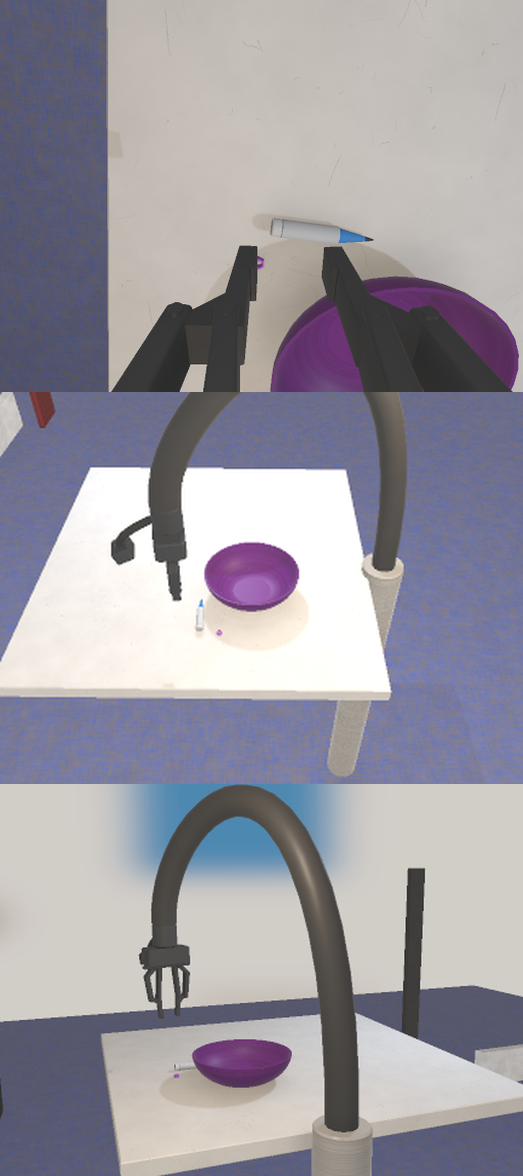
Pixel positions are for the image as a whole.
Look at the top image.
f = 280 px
The lateral shift required before the jaws line up with the marker near [314, 232] is 2.7 centimetres right.
Depth aside, aligning with the bowl near [331, 354] needs a move of 5.6 centimetres right and 17.9 centimetres down.
The gripper's remaining advance to be level with the bowl near [331, 354] is 10.4 centimetres.
